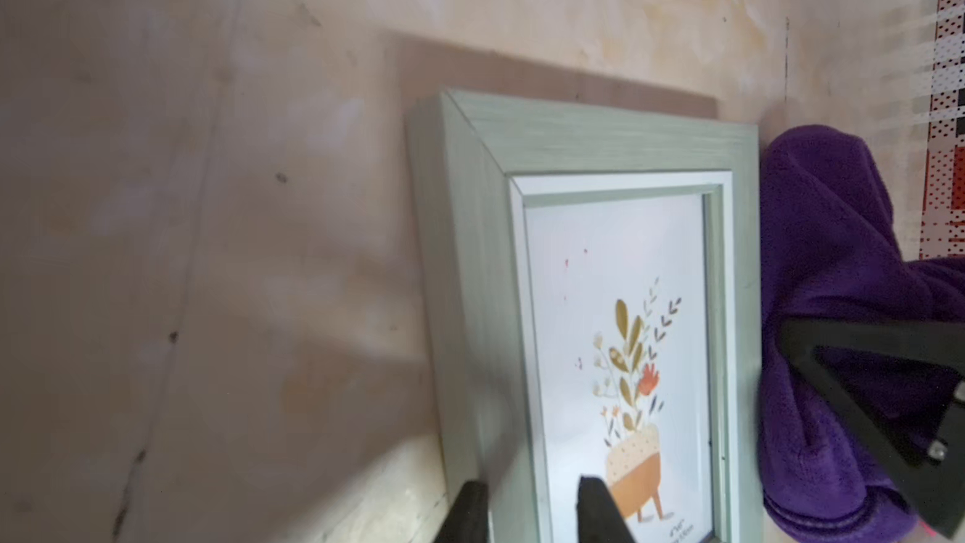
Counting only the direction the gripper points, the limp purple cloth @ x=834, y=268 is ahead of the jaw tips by 9.7 cm.
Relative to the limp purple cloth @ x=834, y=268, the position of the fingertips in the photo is lower.
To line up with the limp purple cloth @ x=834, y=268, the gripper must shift right.
